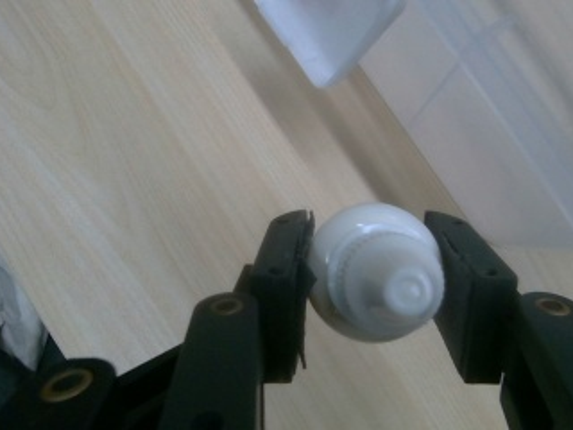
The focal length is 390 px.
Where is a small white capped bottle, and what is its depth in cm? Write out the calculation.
Location: (375, 280)
Edge pixels: (313, 275), (441, 270)
Size in pixels = √((441 − 313)² + (275 − 270)²) = 128 px
Actual size ≈ 2.7 cm
Distance = focal length × actual size / size in pixels = 390 × 2.7 / 128 = 8.2 cm
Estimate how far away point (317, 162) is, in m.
0.210
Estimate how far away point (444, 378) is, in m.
0.209
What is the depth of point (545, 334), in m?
0.062
